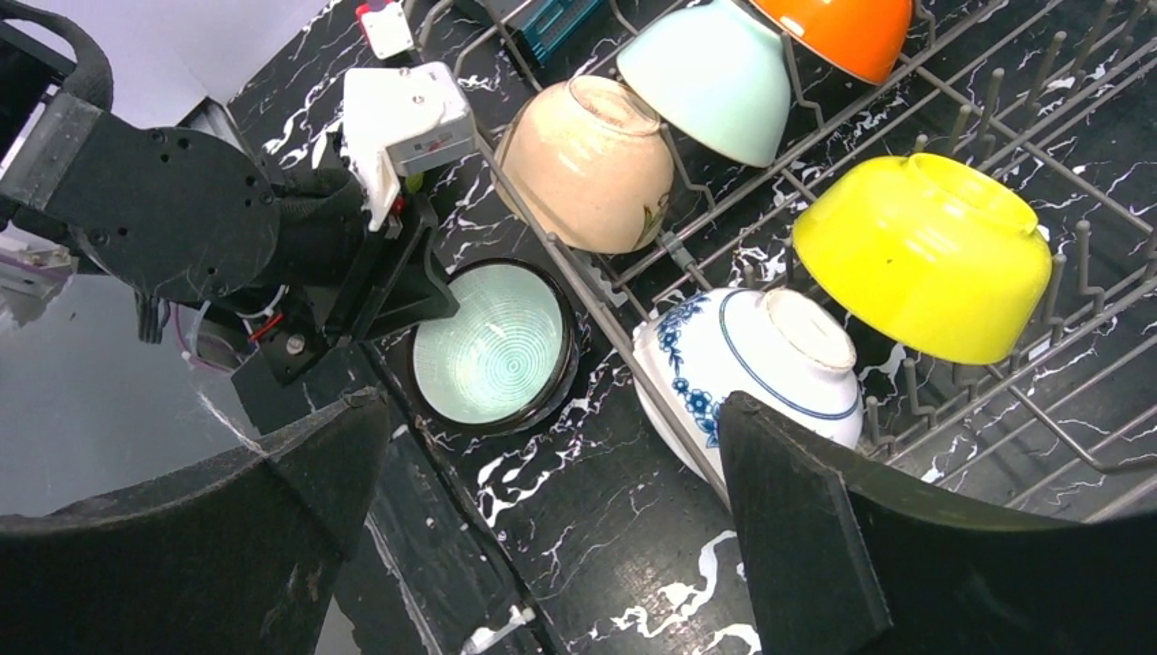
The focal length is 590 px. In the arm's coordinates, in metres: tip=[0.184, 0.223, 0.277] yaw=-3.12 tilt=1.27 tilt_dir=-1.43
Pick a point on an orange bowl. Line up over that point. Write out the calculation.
Orange bowl: at (853, 30)
Going straight down, the gripper lands at: (706, 501)
Error right in the picture ≈ 0.120 m
Error up in the picture ≈ 0.240 m
Picture right, in the arm's axes = (cos(yaw), sin(yaw)) = (cos(-3.12), sin(-3.12)) = (-1.000, -0.022)
Picture up, in the arm's axes = (-sin(yaw), cos(yaw)) = (0.022, -1.000)
Move = error right × picture right + error up × picture up = 0.120 × (-1.000, -0.022) + 0.240 × (0.022, -1.000) = (-0.115, -0.243) m
New position = tip + move = (0.184, 0.223) + (-0.115, -0.243) = (0.069, -0.020) m
Length of the move = √((-0.115)² + (-0.243)²) = 0.269 m
Lined up already (within 0.02 m)? 0.269 ≥ 0.02, so no
